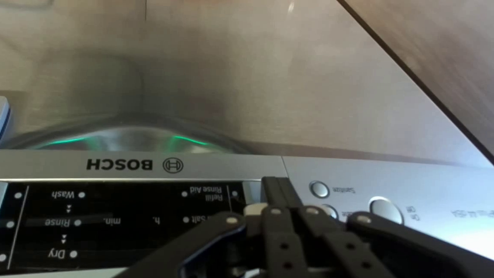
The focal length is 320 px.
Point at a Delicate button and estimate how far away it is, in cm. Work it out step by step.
Pixel: (384, 208)
Edge pixels: (371, 203), (402, 215)
Size in pixels = √((402 − 371)² + (215 − 203)²) = 33 px
True size ≈ 2.0 cm
Distance = focal length × true size ÷ size in pixels = 320 × 2.0 ÷ 33 = 19.4 cm
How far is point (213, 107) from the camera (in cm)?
24.8
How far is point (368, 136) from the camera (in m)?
0.260
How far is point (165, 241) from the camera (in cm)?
15.6
